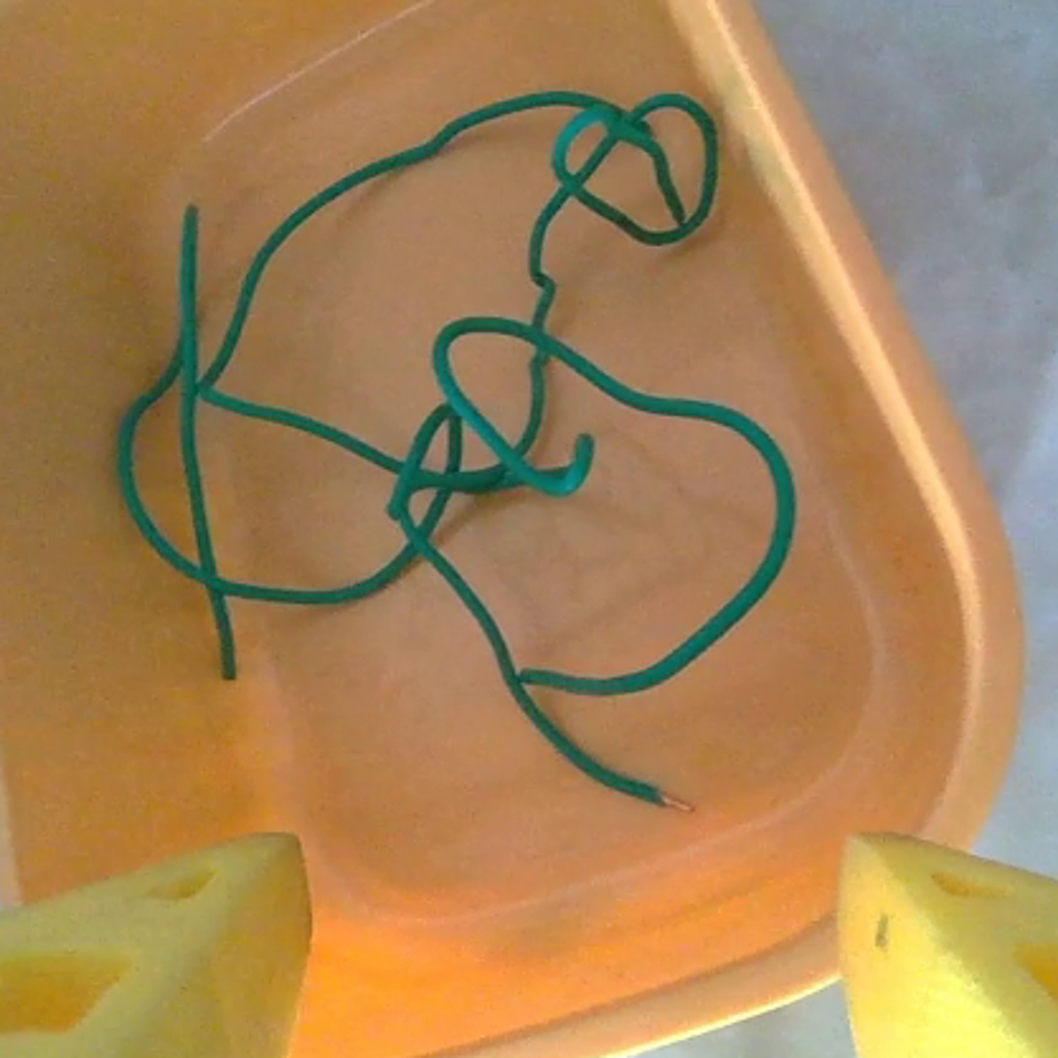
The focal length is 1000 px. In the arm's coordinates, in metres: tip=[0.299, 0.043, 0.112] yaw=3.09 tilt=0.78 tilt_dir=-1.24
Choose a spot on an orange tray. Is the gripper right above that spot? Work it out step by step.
Orange tray: at (947, 549)
Spot straight below the gripper: (756, 831)
Offset right in the image ≈ 0.037 m
Offset up in the image ≈ 0.037 m
Image right, in the arm's axes = (cos(yaw), sin(yaw)) = (cos(3.09), sin(3.09)) = (-0.999, 0.052)
Image up, in the arm's axes = (-sin(yaw), cos(yaw)) = (-0.052, -0.999)
Move = offset right × image right + offset up × image up = 0.037 × (-0.999, 0.052) + 0.037 × (-0.052, -0.999) = (-0.039, -0.035) m
Target = tip + move = (0.299, 0.043) + (-0.039, -0.035) = (0.260, 0.008) m
Length of the move = √((-0.039)² + (-0.035)²) = 0.052 m
Lined up (within 0.02 m)? 0.052 ≥ 0.02, so no
